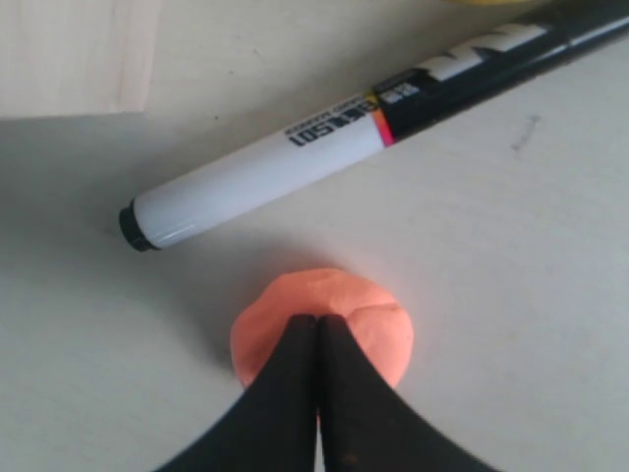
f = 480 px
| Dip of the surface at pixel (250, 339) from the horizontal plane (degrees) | 37 |
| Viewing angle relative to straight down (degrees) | 16 |
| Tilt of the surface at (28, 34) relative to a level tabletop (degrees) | 89 |
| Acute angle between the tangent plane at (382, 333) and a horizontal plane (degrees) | 22 |
